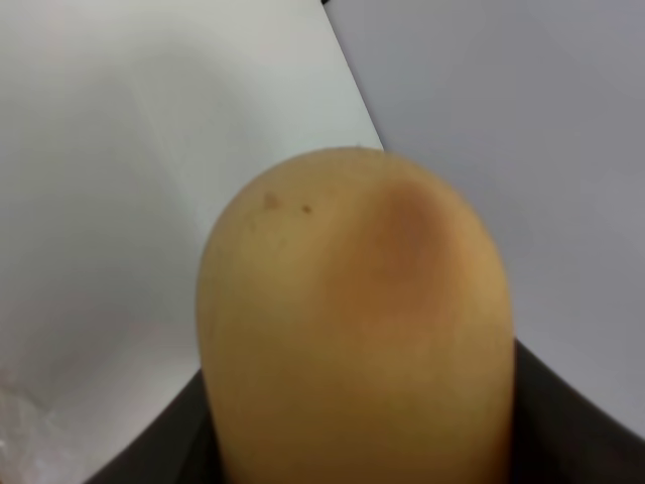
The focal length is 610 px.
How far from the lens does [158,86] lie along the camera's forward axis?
0.189 m

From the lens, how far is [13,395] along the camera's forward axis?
5.69 inches

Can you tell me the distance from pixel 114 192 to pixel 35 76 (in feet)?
0.117

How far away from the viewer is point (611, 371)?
0.329 meters

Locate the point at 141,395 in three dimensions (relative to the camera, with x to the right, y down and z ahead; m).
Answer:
(-0.049, 0.041, 0.167)

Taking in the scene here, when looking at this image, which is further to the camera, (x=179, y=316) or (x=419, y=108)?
(x=419, y=108)

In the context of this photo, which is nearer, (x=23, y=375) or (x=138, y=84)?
(x=23, y=375)

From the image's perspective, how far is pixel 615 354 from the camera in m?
0.323

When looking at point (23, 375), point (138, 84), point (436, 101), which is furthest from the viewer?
point (436, 101)

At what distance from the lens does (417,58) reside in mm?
296

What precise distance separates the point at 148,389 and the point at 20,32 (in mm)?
101

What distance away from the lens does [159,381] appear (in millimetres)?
172

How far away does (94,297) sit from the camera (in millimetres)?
163

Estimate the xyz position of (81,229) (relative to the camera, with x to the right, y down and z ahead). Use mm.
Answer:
(-65, -4, 164)

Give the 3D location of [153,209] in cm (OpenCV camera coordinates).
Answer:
(-5.0, -1.0, 18.0)

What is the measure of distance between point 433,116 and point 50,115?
0.193m

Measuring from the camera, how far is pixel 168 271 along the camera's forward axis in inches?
7.08

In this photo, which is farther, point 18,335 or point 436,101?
point 436,101

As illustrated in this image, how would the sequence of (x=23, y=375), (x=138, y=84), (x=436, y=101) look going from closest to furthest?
1. (x=23, y=375)
2. (x=138, y=84)
3. (x=436, y=101)

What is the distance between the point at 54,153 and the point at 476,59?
0.199 metres

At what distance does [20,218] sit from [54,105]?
0.107 feet

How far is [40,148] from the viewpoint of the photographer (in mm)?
161

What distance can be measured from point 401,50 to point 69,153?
18.2 centimetres
